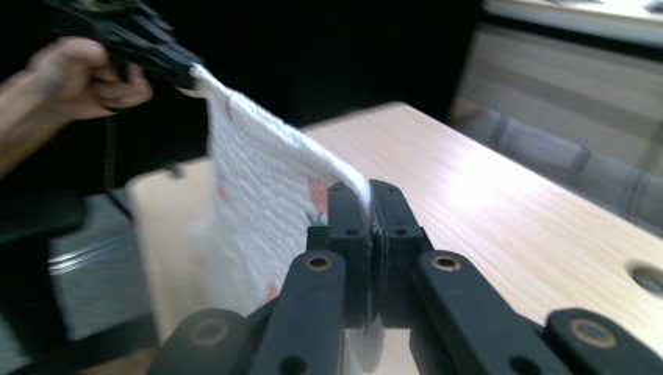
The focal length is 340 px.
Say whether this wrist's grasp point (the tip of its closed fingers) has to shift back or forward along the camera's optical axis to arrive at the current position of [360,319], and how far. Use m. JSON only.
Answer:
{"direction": "back", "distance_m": 0.031}

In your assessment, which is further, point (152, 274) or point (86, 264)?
point (86, 264)

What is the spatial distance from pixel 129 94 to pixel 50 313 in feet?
1.266

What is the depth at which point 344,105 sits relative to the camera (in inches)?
48.25

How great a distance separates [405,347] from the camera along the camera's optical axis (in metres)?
0.337

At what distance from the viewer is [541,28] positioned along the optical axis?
1278mm

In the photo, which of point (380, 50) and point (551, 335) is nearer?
point (551, 335)

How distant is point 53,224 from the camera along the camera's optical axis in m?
0.420

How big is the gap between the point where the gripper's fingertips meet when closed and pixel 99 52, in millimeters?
272

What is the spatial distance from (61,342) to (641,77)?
1.711 m

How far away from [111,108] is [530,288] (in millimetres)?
499

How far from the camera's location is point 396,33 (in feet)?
3.788

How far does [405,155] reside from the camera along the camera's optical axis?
0.624m

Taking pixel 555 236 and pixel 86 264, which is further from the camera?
pixel 86 264

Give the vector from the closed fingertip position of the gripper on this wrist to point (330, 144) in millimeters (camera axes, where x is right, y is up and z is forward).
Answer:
(-9, 89, 547)

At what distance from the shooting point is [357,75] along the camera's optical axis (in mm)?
1183

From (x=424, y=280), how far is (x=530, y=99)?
5.551 ft

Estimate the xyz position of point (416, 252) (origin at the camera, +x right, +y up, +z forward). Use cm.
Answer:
(1.9, -1.5, 7.7)

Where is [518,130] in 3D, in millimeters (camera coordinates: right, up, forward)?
(1071, 324, 1933)

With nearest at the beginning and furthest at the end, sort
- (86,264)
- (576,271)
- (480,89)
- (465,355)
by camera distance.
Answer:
1. (465,355)
2. (576,271)
3. (86,264)
4. (480,89)

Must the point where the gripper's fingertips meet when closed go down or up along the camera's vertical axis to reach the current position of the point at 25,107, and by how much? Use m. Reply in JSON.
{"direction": "up", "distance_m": 0.081}

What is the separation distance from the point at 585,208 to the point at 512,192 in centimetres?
10.0

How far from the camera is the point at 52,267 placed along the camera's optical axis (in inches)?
18.63

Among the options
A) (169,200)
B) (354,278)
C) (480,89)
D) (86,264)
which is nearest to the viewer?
(354,278)

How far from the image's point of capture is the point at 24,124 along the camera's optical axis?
1.052 ft

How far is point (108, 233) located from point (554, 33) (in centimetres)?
194.2

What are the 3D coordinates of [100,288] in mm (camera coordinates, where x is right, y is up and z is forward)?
(-830, -366, 1218)
